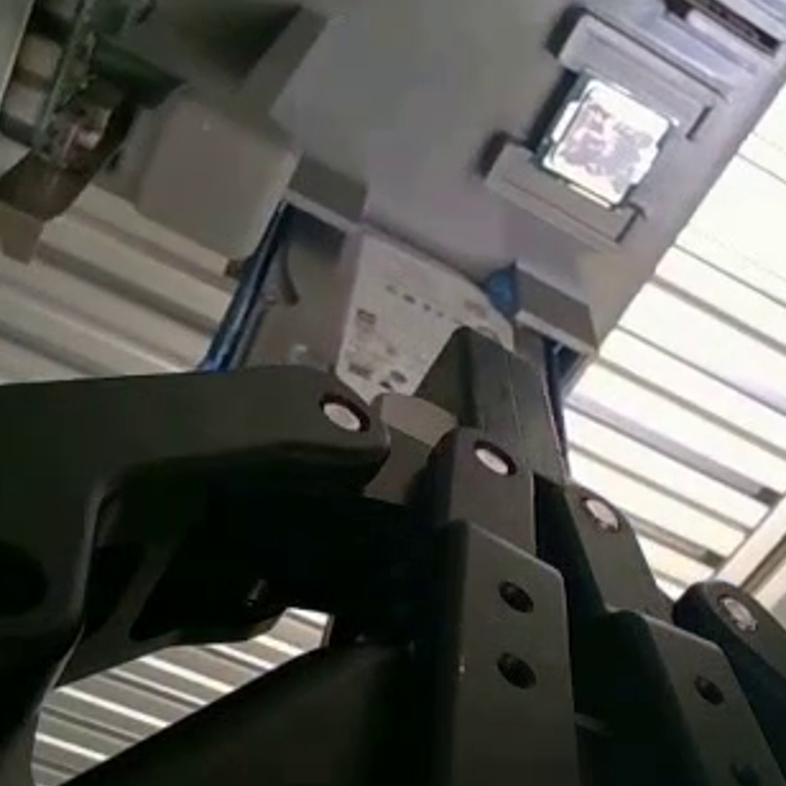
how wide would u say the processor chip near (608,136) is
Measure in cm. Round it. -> About 4 cm
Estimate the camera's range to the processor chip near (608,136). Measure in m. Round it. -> About 0.33 m
